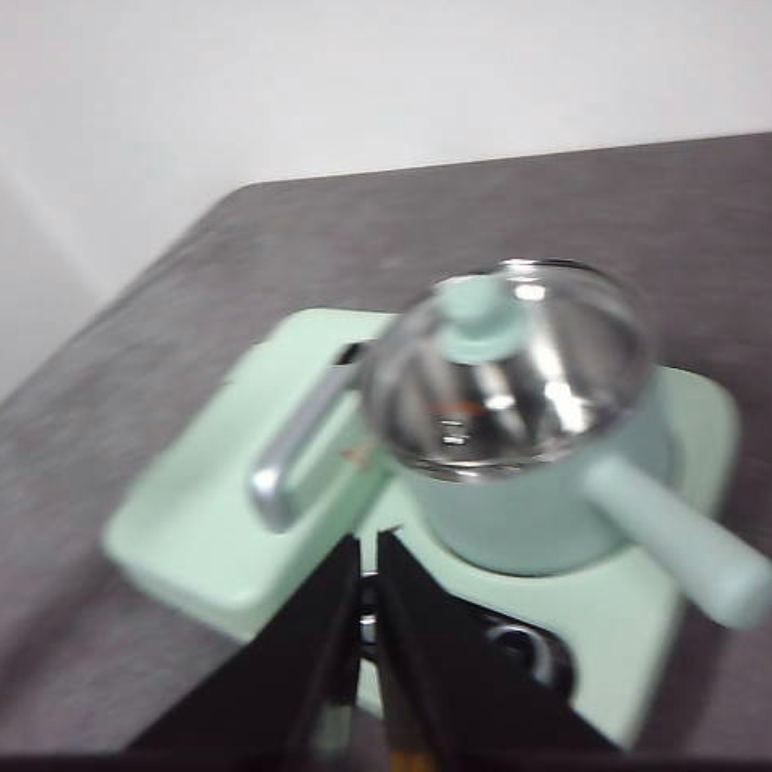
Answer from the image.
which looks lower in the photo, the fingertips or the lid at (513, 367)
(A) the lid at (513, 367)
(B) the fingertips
B
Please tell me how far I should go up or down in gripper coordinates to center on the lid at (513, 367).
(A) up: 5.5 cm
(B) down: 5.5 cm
B
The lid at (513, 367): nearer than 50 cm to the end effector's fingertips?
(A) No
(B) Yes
B
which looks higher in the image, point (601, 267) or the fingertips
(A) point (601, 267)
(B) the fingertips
A
